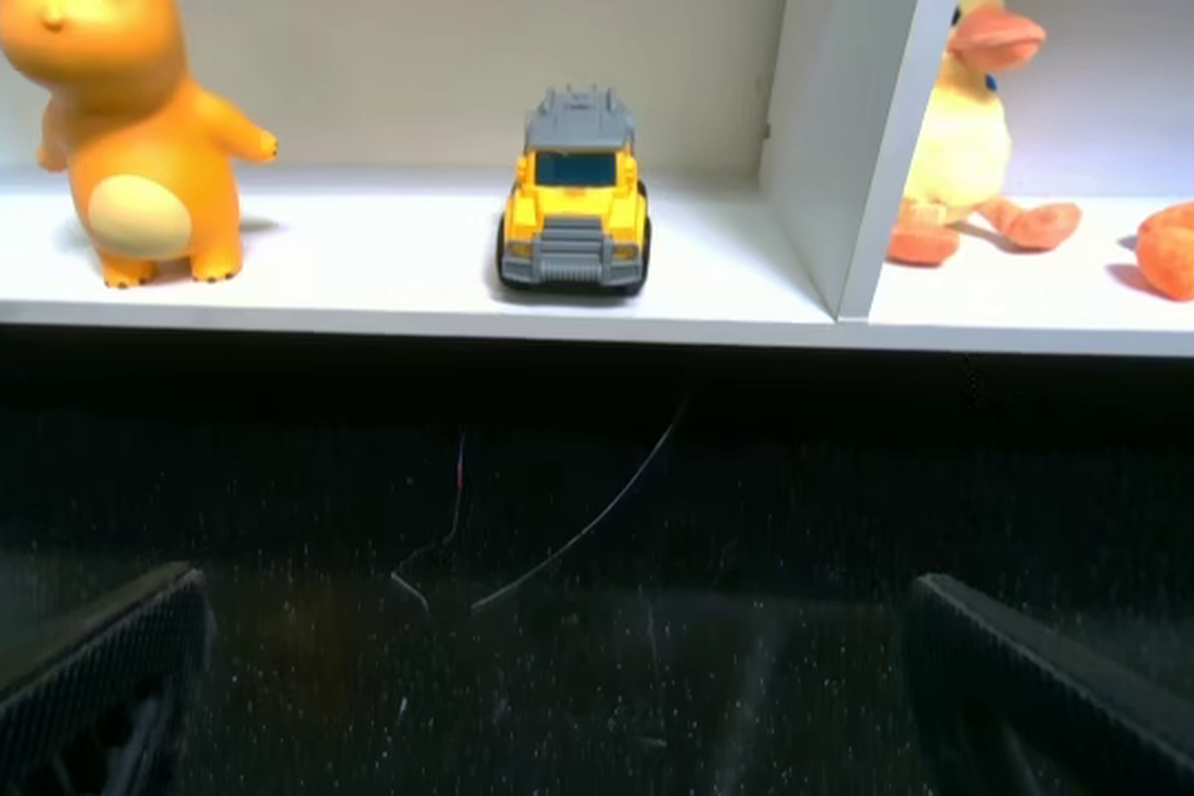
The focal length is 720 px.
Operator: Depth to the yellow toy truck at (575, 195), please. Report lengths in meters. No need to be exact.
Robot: 0.28 m.
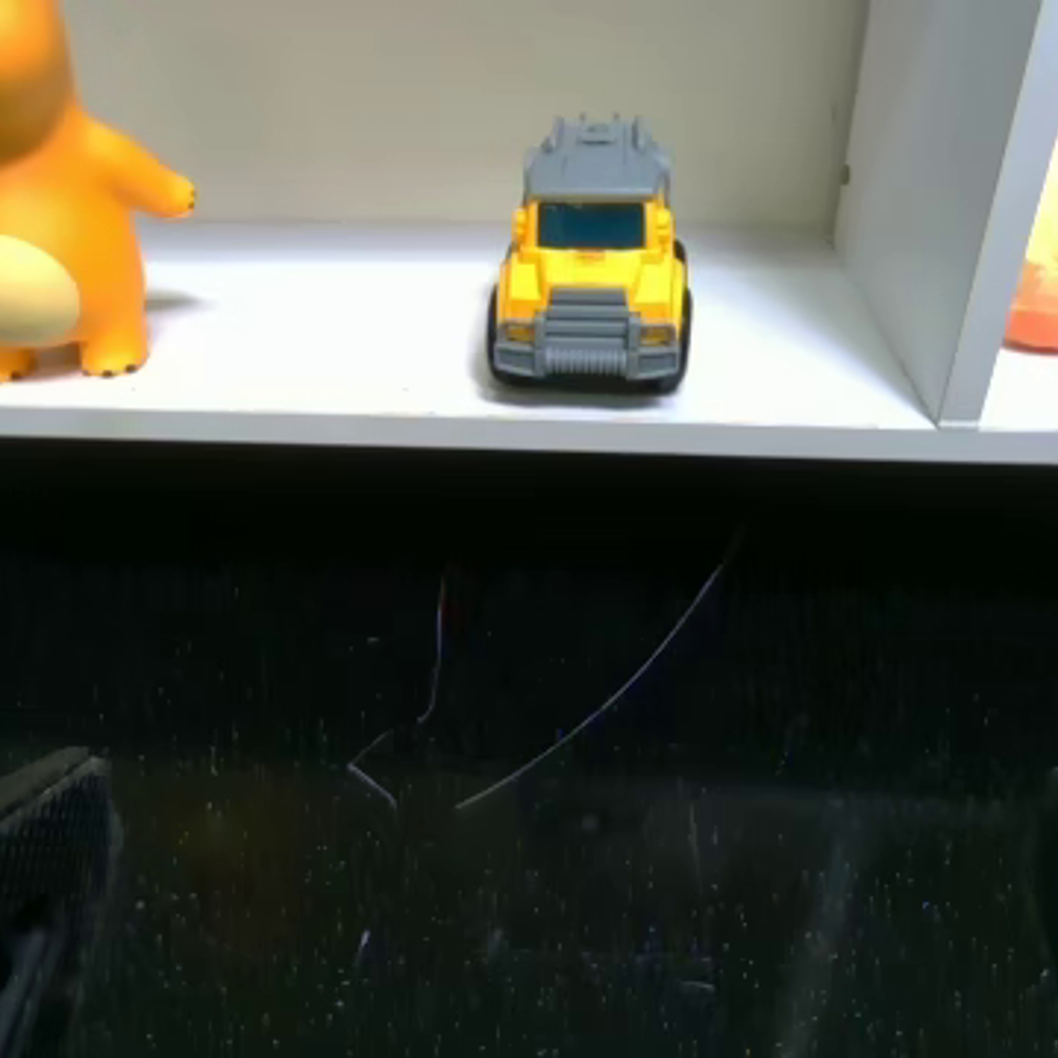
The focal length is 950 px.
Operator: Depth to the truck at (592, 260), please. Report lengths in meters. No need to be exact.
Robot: 0.28 m.
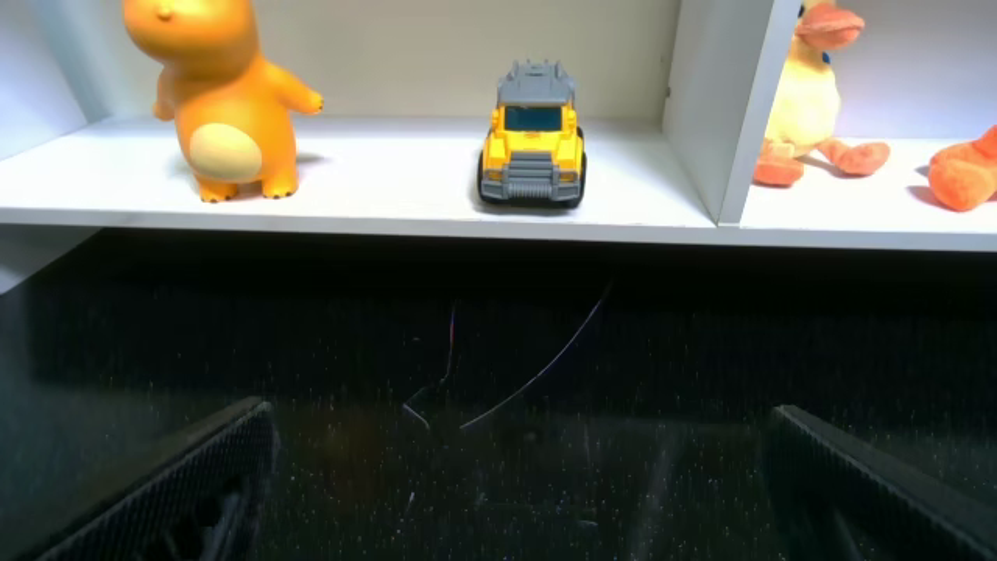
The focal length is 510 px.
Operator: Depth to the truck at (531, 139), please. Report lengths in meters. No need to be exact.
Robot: 0.28 m.
